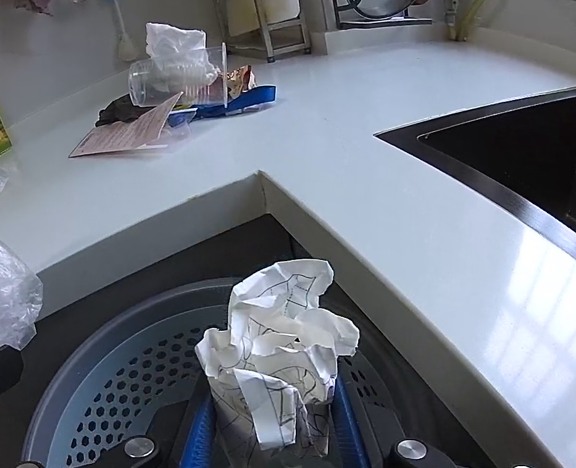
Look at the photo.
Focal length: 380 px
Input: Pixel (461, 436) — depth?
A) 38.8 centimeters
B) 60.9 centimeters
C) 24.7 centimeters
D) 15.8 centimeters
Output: D
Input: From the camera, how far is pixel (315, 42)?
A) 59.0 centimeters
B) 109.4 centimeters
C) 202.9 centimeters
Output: A
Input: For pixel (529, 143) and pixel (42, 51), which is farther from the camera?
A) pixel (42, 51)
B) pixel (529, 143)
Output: A
